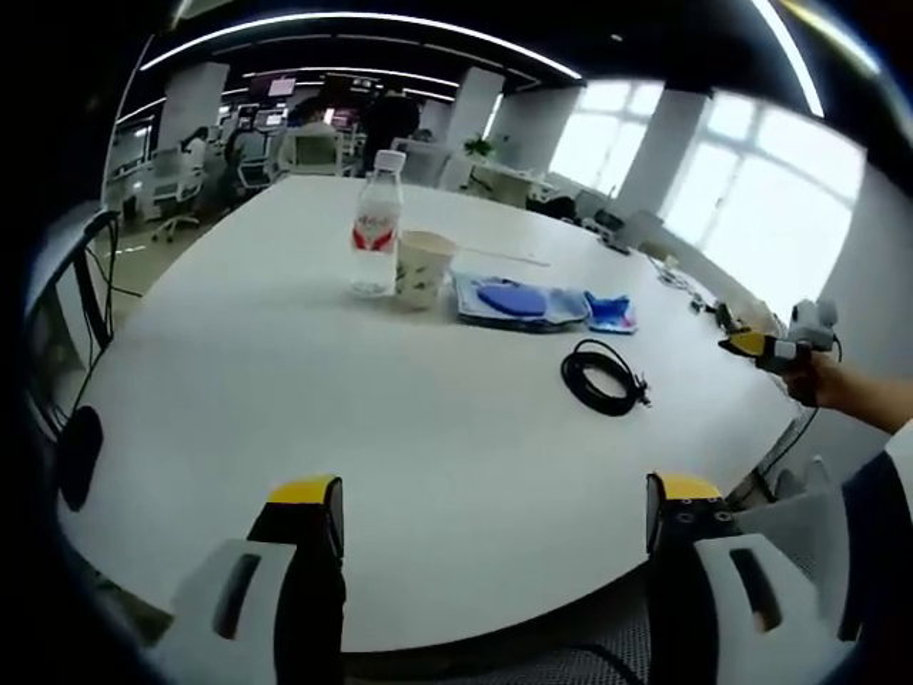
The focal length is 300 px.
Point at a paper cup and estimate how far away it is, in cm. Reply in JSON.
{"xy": [422, 269], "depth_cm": 32.6}
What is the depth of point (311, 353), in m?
0.256
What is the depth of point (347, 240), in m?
0.462
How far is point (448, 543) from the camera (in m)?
0.170
